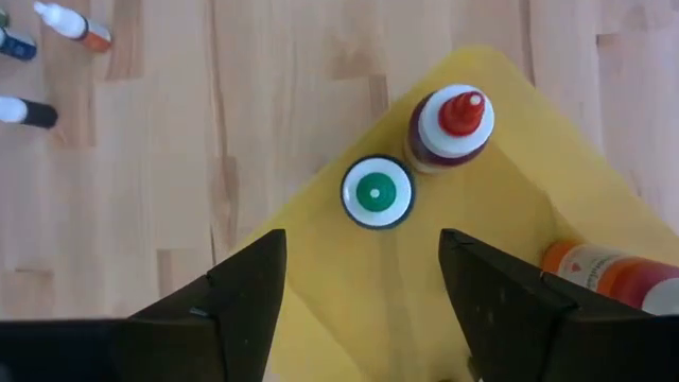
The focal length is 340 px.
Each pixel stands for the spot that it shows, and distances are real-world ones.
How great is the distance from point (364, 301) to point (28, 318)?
0.263 meters

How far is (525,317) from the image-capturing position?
67mm

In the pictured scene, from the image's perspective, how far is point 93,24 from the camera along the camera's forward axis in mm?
245

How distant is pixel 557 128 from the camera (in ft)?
0.716

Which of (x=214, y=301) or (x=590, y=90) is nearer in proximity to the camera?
(x=214, y=301)

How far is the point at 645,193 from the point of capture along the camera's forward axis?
21.2 cm

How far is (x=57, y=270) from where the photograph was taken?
0.265m

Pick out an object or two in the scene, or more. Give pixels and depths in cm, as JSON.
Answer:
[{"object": "green-capped bottle", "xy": [377, 193], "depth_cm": 13.3}]

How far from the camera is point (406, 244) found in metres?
0.231

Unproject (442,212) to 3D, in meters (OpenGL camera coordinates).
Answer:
(0.069, -0.015, -0.228)

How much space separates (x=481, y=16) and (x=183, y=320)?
247 millimetres

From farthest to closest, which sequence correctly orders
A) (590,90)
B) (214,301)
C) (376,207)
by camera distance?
1. (590,90)
2. (376,207)
3. (214,301)

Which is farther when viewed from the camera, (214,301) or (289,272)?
(289,272)

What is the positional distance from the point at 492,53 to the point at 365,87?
0.085m

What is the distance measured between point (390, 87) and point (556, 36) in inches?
4.30

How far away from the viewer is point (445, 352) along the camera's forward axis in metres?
0.226

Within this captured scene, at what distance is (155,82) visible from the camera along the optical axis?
255 millimetres

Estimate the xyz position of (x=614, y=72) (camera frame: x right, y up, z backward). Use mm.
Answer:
(174, 73, -214)
